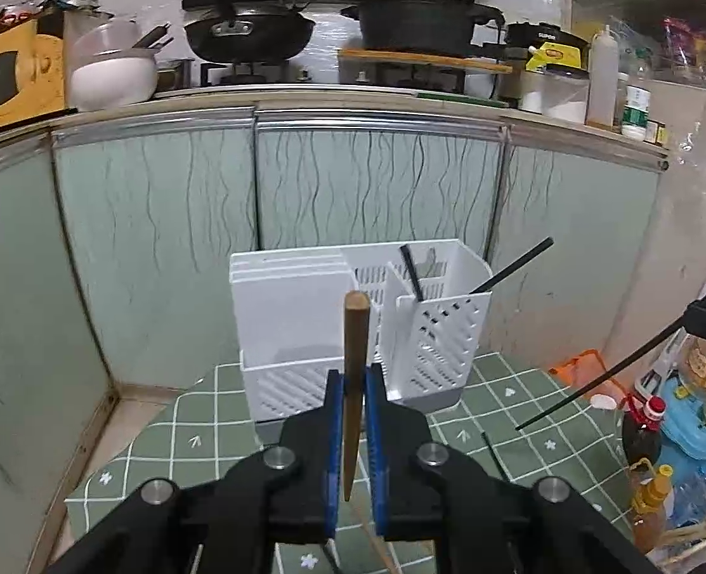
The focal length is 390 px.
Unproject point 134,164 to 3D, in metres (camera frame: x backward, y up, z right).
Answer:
(-0.631, 0.233, -0.413)

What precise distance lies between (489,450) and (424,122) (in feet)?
1.736

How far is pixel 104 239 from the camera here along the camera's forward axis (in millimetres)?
697

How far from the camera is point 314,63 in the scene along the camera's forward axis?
107.3 centimetres

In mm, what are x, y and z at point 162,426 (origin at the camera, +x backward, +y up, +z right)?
(-379, -156, -213)

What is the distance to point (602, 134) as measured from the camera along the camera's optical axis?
24.80 inches

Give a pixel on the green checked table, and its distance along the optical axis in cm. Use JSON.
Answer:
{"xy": [527, 451], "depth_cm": 38.0}

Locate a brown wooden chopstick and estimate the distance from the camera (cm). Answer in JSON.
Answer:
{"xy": [353, 348], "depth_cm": 11.2}

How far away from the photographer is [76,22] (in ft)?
2.117

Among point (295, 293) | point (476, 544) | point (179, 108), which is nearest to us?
point (476, 544)

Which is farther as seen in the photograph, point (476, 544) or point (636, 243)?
point (636, 243)

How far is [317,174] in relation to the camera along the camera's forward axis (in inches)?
26.40

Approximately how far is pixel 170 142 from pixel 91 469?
784mm

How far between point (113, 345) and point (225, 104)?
64.1cm

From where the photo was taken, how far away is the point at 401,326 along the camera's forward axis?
354 millimetres

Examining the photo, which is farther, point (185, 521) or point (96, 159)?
point (96, 159)

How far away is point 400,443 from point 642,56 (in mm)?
1003

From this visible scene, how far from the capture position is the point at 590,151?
64.4 centimetres

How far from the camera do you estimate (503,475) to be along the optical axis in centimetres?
35.1
